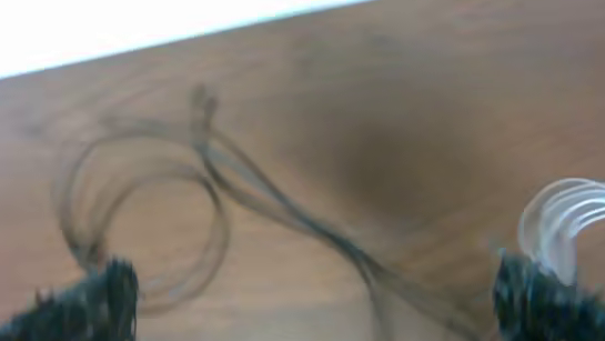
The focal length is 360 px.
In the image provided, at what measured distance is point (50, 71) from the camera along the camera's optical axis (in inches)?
18.09

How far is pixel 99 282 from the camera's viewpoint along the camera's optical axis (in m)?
0.079

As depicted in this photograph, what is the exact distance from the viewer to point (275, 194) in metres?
0.355

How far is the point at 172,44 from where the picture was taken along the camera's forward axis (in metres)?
0.451

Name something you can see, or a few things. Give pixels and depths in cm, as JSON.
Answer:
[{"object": "pale coils", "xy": [583, 213], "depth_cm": 31.0}]

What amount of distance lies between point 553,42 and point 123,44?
19.72 inches

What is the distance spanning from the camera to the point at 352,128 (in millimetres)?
373

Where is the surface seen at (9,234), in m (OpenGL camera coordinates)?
(-0.303, -0.066, -0.375)

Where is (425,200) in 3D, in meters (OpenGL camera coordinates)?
(0.115, -0.028, -0.333)

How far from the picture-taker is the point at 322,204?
0.345 metres

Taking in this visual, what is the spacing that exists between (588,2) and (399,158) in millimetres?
297

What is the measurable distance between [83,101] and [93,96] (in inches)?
0.52

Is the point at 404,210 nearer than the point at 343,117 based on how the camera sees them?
Yes

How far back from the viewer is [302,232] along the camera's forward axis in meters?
0.337

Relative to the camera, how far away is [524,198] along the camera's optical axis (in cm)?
32.2

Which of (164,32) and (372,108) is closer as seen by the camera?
(372,108)

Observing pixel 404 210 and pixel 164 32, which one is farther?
pixel 164 32

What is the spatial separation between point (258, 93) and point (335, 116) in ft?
0.306
